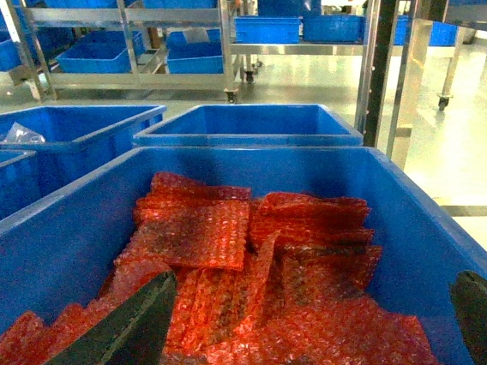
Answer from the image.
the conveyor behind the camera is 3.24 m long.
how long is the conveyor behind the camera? it's 3.24 m long.
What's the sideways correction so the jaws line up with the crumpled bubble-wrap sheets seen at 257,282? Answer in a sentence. That's 3.3 cm left.
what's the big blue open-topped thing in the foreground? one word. bin
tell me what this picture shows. a blue bin holding crumpled reddish bubble-wrap-like sheets sits in front of more blue bins and metal shelving, with dark gripper fingers at the lower edges.
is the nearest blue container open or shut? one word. open
